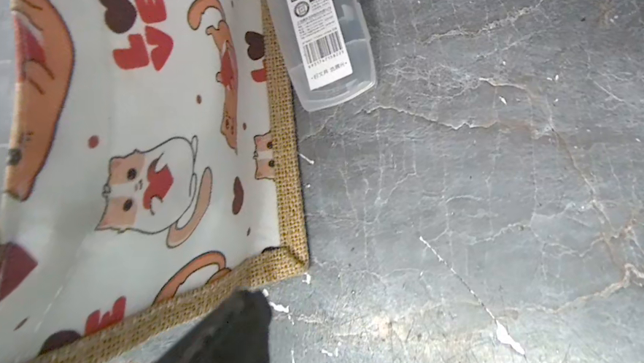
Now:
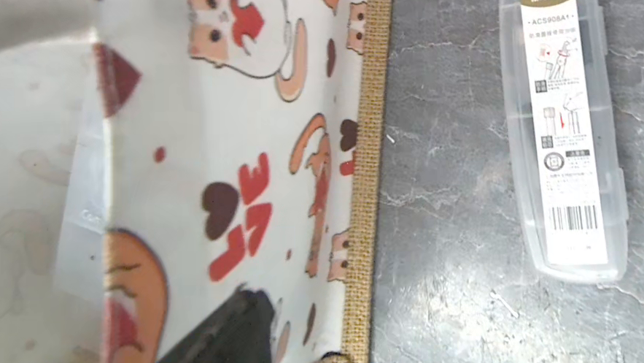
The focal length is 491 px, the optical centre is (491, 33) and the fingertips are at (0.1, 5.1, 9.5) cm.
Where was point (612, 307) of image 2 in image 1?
[380, 124]
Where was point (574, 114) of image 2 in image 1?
out of view
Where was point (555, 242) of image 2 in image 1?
[312, 73]
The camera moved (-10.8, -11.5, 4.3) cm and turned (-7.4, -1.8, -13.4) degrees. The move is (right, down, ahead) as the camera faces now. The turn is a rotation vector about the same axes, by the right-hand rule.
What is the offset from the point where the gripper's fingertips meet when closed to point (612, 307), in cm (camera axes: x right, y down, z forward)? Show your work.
Same point in image 1: (380, 124)
Lens distortion: small
Corrected for the turn = (380, 124) rotated by (7.4, 1.8, 13.4) degrees = (387, 34)
Disparity in y = 34 - 307 = -273 px
Pixels from centre = 34 - 33 = 1 px
Depth = (focal length * move down - pixels from centre * move ahead) / disparity = (491 * (-11.5) - 1 * 4.3) / (-273) = (-5646.5 - 4.3) / (-273) = -5650.8 / (-273) = 20.7 cm
Right of the camera ~ 5.1 cm
Down from the camera ~ 10.8 cm
From the fingertips = (right, down, depth) - fingertips = (5.1, 10.8, 20.7) - (0.1, 5.1, 9.5) = (5.0, 5.7, 11.2) cm
Is that point where the fingertips would close? no
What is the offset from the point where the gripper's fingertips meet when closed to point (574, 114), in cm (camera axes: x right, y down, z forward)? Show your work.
Same point in image 1: out of view, so can't triangulate
Depth ~ 21.0 cm
Right of the camera ~ 3.6 cm
Down from the camera ~ 3.2 cm
From the fingertips = (right, down, depth) - fingertips = (3.6, 3.2, 21.0) - (0.1, 5.1, 9.5) = (3.5, -1.9, 11.5) cm
Is that point where the fingertips would close? no
